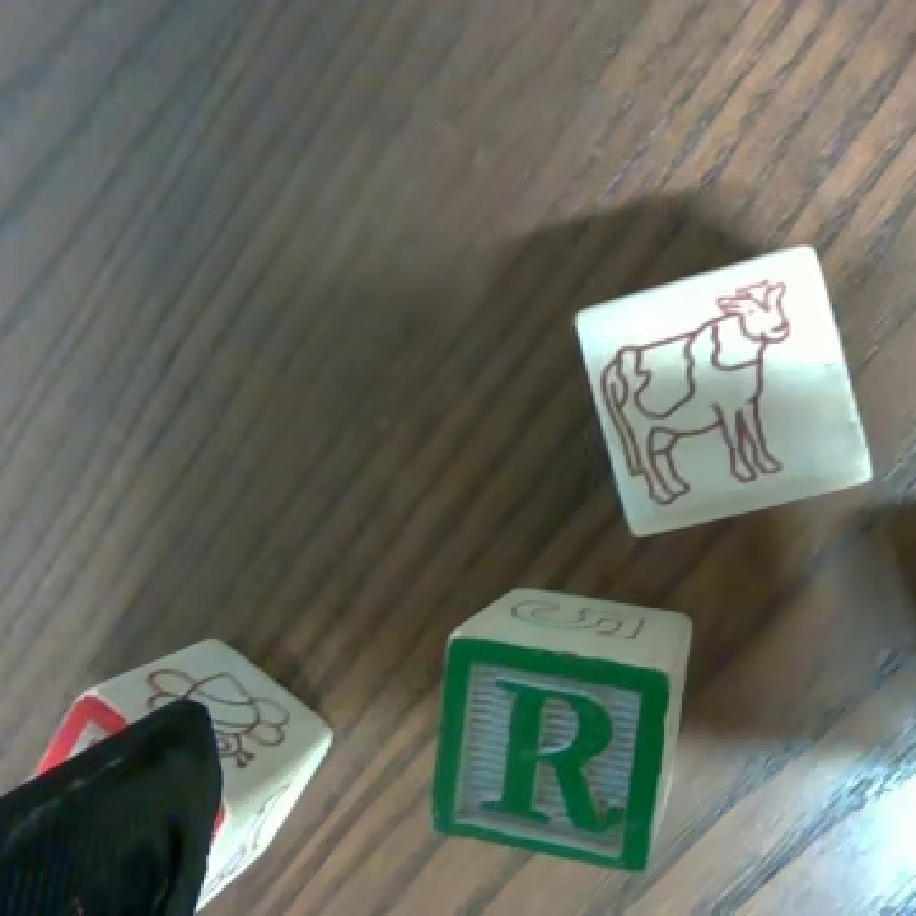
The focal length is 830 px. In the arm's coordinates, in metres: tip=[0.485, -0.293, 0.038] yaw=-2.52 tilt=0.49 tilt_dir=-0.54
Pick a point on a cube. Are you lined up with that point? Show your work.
Cube: pixel (563, 678)
Spot straight below the gripper: (587, 724)
Gap right in the image: about -0.003 m
Gap up in the image: about 0.006 m
Image right, in the arm's axes = (cos(yaw), sin(yaw)) = (cos(-2.52), sin(-2.52)) = (-0.813, -0.582)
Image up, in the arm's axes = (-sin(yaw), cos(yaw)) = (0.582, -0.813)
Move = gap right * image right + gap up * image up = -0.003 * (-0.813, -0.582) + 0.006 * (0.582, -0.813) = (0.006, -0.003) m
Target = tip + move = (0.485, -0.293) + (0.006, -0.003) = (0.491, -0.296) m
Length of the move = sqrt(0.006^2 + (-0.003)^2) = 0.007 m
Lined up (within 0.02 m)? 0.007 < 0.02, so yes
